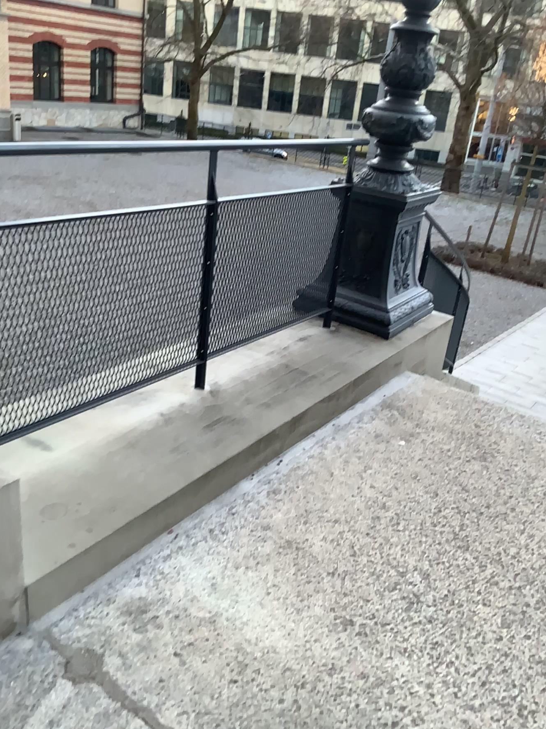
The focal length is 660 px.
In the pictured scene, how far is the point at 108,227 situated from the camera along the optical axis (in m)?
2.15

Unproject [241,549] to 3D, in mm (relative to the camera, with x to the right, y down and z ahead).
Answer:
(-101, 600, 2144)

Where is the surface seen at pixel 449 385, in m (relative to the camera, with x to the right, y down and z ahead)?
(0.97, 0.11, 3.61)

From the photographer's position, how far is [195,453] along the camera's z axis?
2.38 m

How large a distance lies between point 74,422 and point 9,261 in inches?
29.4

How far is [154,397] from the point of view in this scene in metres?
2.68

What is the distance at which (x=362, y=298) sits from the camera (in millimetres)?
3600

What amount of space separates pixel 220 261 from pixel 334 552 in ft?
4.07

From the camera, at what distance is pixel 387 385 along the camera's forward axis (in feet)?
11.3

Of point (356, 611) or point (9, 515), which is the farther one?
point (356, 611)

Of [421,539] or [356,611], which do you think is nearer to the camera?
[356,611]

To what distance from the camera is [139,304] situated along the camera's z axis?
2387 mm

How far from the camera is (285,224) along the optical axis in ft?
9.94

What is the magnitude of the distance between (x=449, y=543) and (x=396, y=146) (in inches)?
83.8

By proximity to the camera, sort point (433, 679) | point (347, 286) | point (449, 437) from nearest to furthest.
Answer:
point (433, 679)
point (449, 437)
point (347, 286)

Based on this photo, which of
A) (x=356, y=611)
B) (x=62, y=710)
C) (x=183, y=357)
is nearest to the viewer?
(x=62, y=710)

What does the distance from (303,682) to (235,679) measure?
17cm

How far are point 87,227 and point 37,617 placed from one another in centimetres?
116

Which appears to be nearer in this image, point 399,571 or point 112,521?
point 112,521

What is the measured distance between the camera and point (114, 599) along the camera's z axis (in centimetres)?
189

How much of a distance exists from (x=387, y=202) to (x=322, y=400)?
4.19 feet

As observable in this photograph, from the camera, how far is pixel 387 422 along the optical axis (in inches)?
121

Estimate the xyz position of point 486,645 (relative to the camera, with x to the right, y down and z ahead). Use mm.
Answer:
(608, 799, 1891)
